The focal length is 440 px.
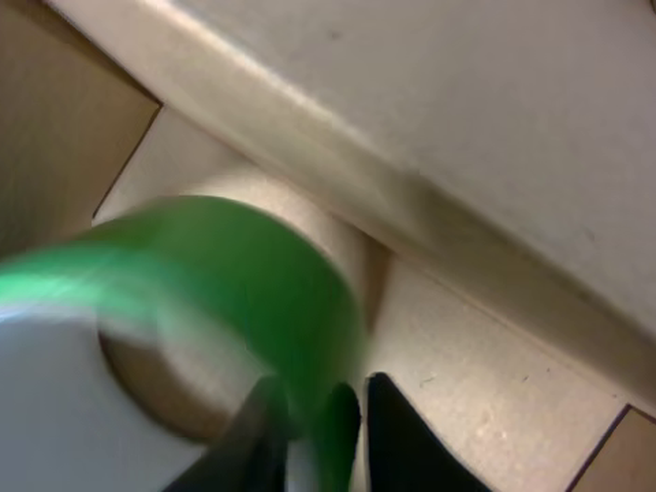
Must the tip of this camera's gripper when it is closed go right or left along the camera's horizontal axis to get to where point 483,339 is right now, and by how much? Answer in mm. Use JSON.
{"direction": "right", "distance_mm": 52}

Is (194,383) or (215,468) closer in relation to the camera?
(215,468)

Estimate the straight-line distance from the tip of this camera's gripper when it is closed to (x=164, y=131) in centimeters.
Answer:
9.7

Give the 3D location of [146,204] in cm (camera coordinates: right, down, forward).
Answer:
(-5.6, -1.3, 13.6)

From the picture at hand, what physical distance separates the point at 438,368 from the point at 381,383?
0.227 feet

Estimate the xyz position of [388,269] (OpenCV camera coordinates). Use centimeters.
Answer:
(2.0, 0.8, 14.5)

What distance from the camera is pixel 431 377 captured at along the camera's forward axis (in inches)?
5.83

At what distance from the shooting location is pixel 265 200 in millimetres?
142

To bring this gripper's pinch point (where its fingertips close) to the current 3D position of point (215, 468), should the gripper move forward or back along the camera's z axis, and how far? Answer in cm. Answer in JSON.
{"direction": "back", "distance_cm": 3.8}

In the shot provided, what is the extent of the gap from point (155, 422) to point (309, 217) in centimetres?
8.2

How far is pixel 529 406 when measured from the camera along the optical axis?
5.92 inches

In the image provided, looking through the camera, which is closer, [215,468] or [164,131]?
[215,468]

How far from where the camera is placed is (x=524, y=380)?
0.150 m

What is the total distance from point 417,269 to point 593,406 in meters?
0.078

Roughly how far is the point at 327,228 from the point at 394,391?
0.232 feet

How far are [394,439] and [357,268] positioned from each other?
8.2 cm

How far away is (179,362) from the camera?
5.57 inches

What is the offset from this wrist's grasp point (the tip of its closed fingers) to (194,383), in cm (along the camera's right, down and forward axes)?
(-4.2, 0.9, 4.6)

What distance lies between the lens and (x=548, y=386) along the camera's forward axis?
15.0 centimetres

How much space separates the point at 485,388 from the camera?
0.149 m

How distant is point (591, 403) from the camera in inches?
5.93

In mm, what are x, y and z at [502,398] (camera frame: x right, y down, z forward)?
(59, 52, 150)

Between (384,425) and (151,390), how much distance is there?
0.324ft

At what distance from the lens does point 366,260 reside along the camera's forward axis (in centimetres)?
14.4
